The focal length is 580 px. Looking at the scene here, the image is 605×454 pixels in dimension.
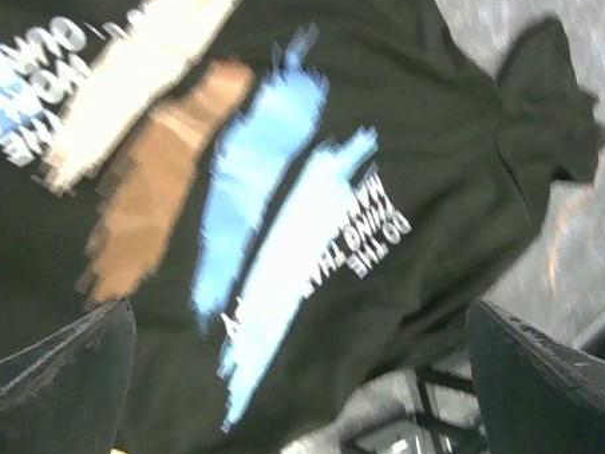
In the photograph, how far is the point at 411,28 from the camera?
16.38 inches

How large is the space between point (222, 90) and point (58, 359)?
251 millimetres

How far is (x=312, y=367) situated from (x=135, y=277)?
0.401 feet

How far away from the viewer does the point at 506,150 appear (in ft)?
1.528

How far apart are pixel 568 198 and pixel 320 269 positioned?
0.283 metres

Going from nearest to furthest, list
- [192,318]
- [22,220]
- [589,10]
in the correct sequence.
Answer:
[22,220] < [192,318] < [589,10]

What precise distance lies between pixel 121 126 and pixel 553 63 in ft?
1.240

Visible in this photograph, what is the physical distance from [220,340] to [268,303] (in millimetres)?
45

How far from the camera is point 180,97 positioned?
0.325 m

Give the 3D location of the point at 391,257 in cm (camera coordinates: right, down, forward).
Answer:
(6.1, 2.1, 40.0)

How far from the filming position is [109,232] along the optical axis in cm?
29.5

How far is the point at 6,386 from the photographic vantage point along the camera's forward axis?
8.9cm

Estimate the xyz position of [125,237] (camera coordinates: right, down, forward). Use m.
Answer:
(-0.091, 0.006, 0.299)

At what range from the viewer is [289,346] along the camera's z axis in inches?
13.98

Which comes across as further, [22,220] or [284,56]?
[284,56]

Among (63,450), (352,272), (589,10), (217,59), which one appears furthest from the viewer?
(589,10)

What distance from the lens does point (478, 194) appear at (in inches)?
17.74

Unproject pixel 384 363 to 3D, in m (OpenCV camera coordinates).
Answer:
(0.058, 0.096, 0.406)

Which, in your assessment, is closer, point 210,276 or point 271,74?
point 210,276

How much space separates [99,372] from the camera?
0.120 meters

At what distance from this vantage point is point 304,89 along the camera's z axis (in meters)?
0.363

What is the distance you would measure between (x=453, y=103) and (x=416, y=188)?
0.072 metres
